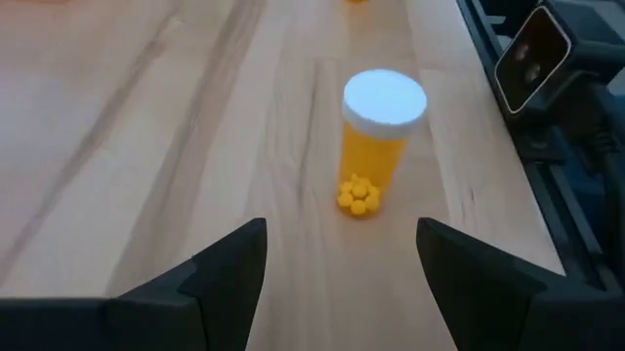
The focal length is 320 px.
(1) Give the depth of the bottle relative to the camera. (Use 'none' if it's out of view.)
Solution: 10.0 cm
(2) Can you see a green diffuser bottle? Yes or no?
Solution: no
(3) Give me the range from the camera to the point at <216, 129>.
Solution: 17.4 cm
